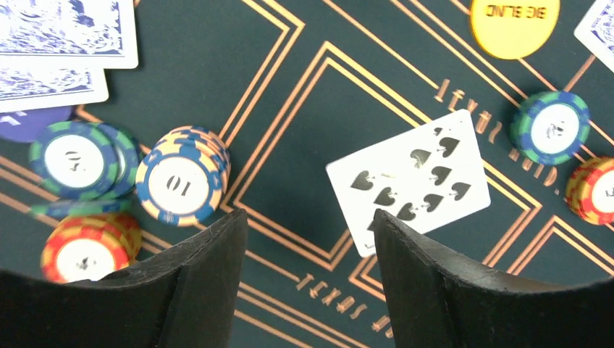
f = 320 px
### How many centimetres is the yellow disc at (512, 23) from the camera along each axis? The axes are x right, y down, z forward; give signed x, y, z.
(10.7, -8.2, 16.6)

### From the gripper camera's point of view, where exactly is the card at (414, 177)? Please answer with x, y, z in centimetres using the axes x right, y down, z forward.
(6.0, -0.1, 18.6)

